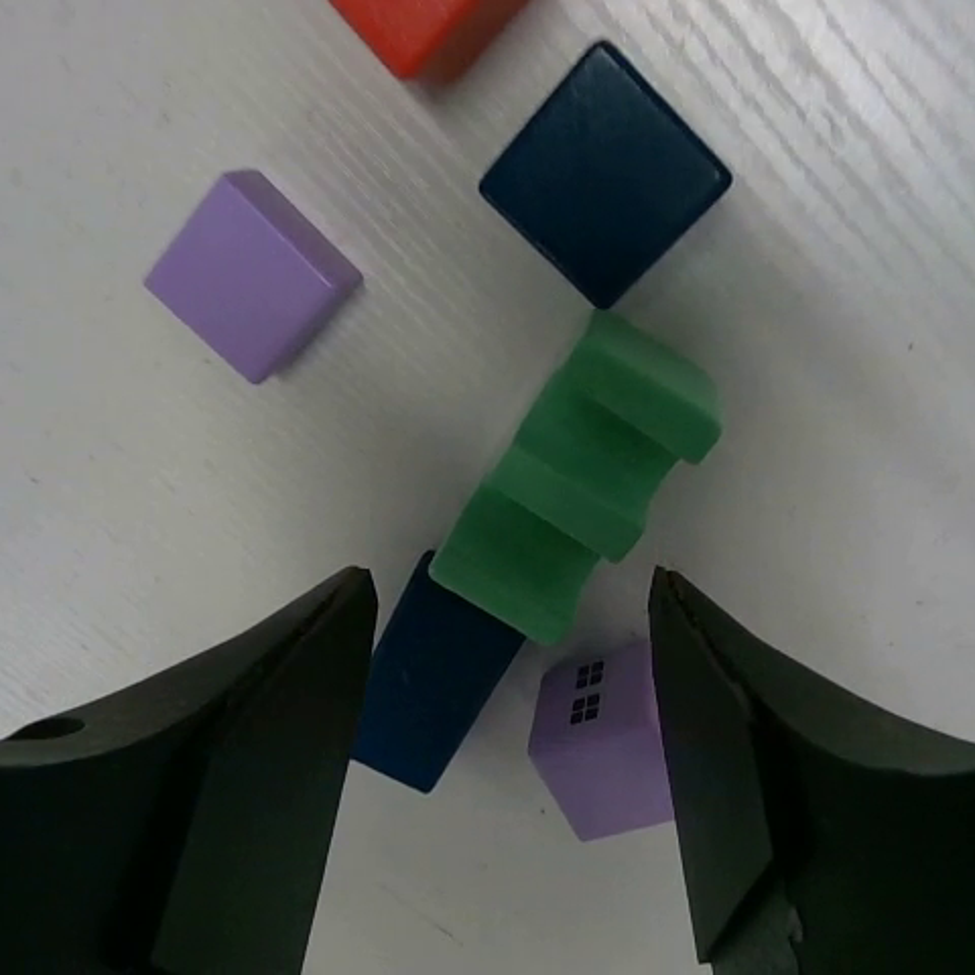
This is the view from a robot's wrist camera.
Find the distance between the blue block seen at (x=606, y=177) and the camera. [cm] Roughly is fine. 12 cm.
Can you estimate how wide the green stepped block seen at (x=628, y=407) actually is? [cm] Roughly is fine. 3 cm.
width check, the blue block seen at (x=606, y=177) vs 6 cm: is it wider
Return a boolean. False
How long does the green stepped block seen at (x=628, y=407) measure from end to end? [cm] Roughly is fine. 6 cm.
